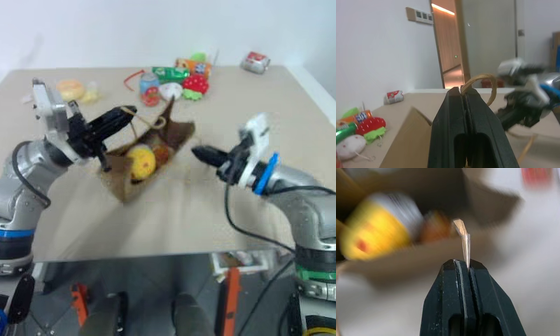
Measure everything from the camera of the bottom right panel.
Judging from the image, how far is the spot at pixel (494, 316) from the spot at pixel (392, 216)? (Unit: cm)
Approximately 16.3 centimeters

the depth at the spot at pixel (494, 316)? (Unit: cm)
Approximately 5.6 centimeters

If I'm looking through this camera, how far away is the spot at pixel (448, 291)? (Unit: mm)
Approximately 63 millimeters

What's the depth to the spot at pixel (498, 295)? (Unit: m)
Approximately 0.064 meters

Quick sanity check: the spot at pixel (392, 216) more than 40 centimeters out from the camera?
Nope

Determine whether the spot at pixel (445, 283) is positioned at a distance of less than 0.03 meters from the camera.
Nope

